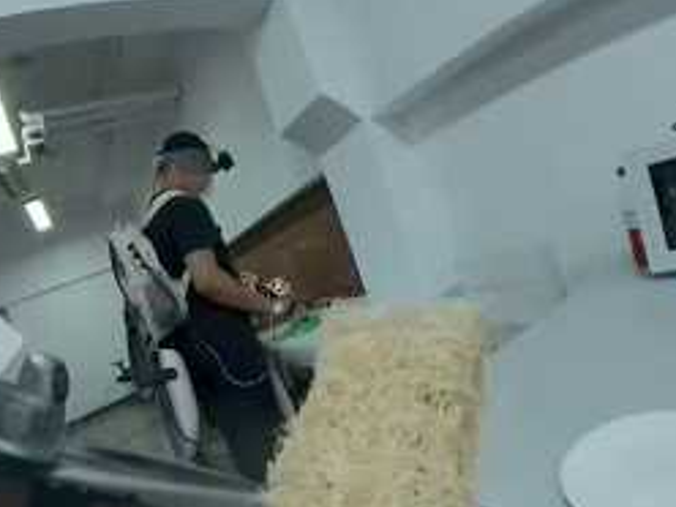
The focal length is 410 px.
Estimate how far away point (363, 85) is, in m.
1.625
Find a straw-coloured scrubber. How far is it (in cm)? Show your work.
Pixel: (380, 453)
Edges: (278, 450), (477, 467)
Apparent size = √((477 - 278)² + (467 - 450)²) = 200 px
Physical size ≈ 5.1 cm
Depth = focal length · physical size / apparent size = 410 · 5.1 / 200 = 10.5 cm
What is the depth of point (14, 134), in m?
2.826
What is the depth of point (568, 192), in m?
1.244
